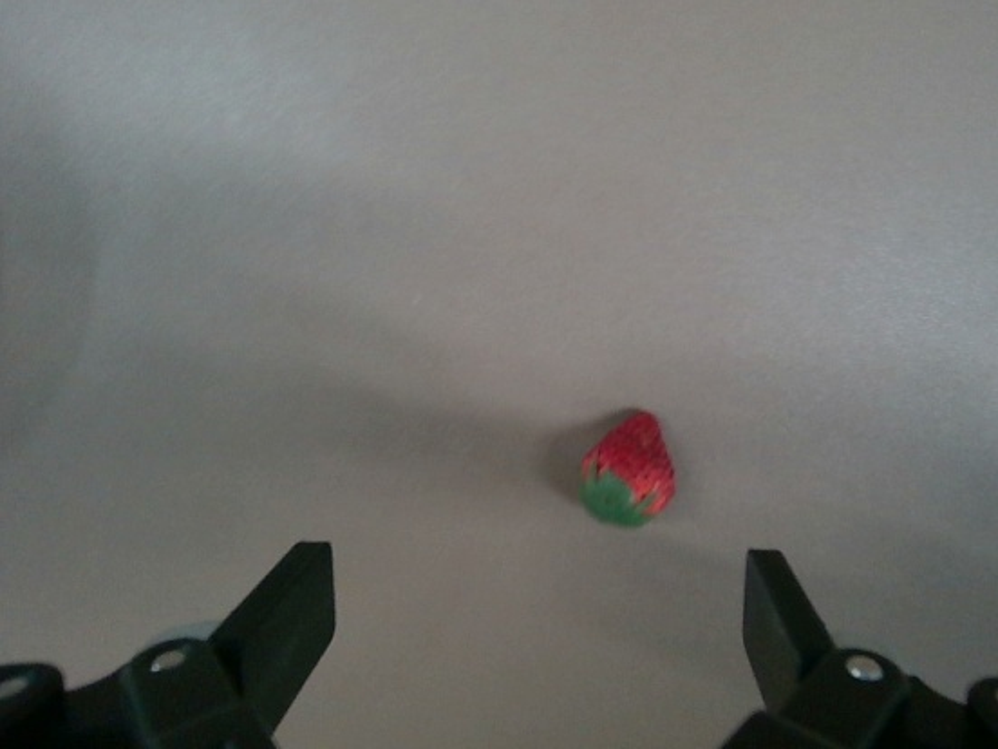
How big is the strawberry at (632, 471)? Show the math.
True size ~ 3.2 cm
Opposite edges: (585, 508), (666, 447)
Apparent size = sqrt((666 - 585)**2 + (508 - 447)**2) = 101 px
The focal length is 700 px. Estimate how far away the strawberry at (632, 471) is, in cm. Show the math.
Depth = focal length * true size / apparent size = 700 * 3.2 / 101 = 22.2 cm
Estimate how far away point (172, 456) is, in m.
0.24
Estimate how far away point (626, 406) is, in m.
0.24
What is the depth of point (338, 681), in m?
0.25
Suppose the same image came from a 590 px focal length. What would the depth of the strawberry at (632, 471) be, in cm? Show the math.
Depth = focal length * true size / apparent size = 590 * 3.2 / 101 = 18.7 cm
